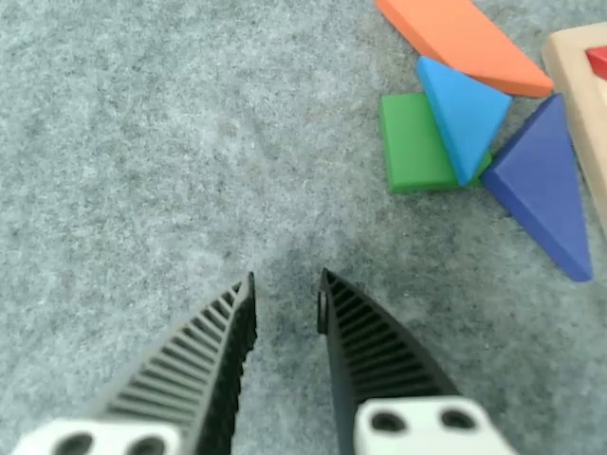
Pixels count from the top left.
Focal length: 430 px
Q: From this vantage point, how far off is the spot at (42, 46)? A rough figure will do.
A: 17 centimeters
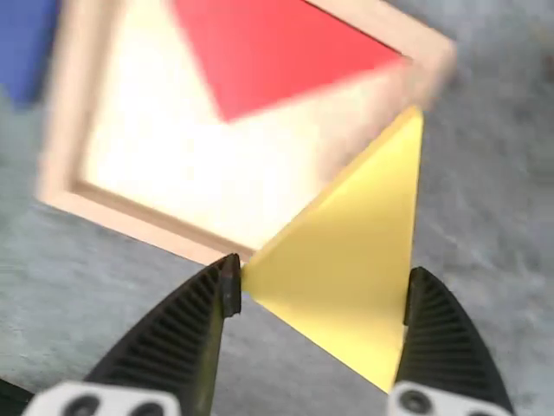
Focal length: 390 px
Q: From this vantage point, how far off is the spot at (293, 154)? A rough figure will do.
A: 16 centimeters
